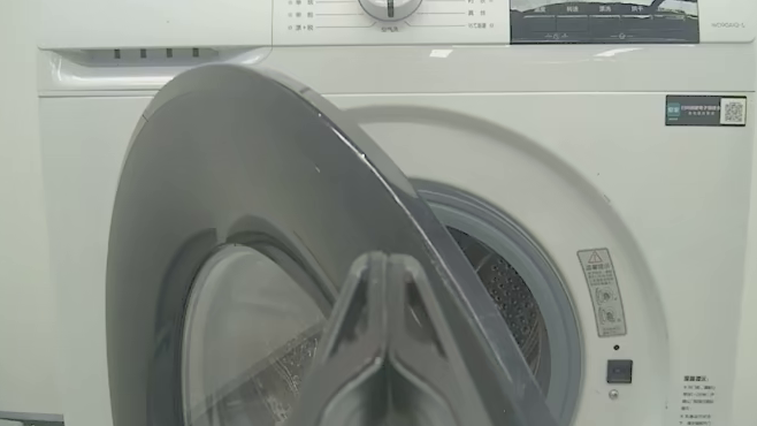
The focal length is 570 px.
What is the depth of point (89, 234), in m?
0.491
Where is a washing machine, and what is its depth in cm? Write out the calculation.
Position in the image: (449, 97)
Edges: (51, 263), (742, 263)
Apparent size = 742 - 51 = 691 px
Physical size ≈ 59.6 cm
Depth = focal length × physical size / apparent size = 570 × 59.6 / 691 = 49.2 cm
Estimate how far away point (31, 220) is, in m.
1.058
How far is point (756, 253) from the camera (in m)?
1.026
